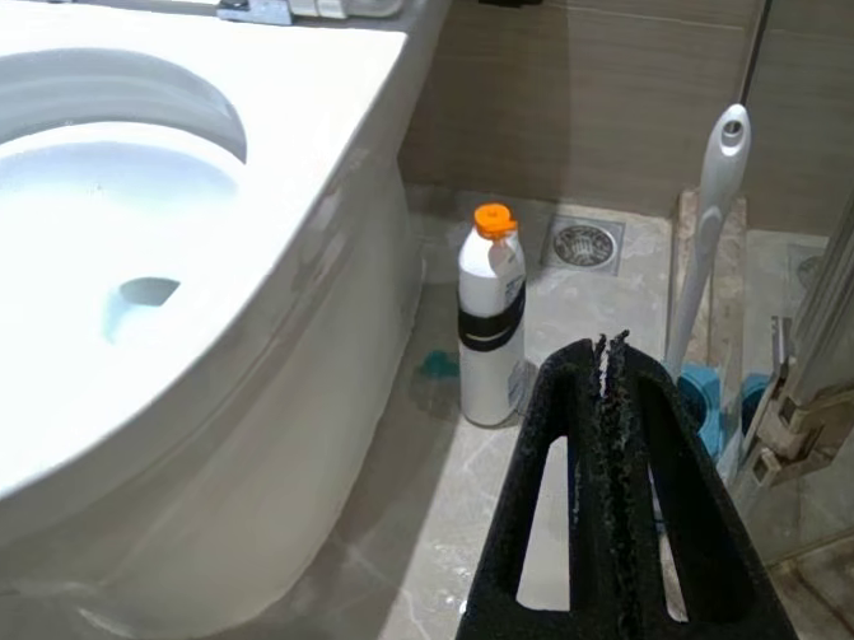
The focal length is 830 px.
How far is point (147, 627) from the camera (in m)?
0.730
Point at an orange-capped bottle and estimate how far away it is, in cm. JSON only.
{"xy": [489, 320], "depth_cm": 76.3}
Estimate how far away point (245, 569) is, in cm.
70.8
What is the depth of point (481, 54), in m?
0.949
